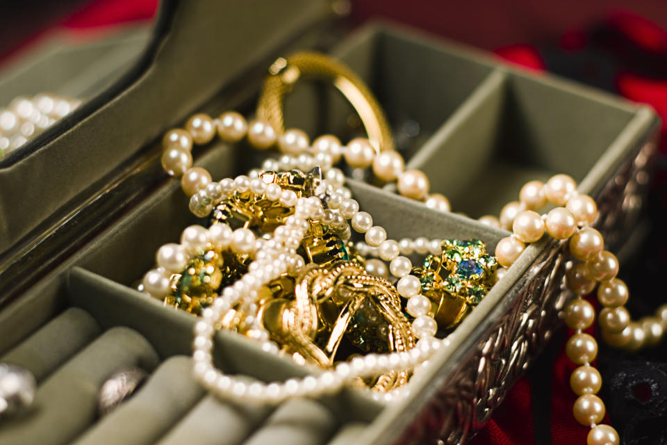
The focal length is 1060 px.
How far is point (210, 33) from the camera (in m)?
0.42
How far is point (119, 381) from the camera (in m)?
0.32
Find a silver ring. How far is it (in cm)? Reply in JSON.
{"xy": [119, 389], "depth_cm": 32.1}
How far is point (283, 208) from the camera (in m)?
0.37
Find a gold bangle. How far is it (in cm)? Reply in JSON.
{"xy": [338, 79], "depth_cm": 44.1}
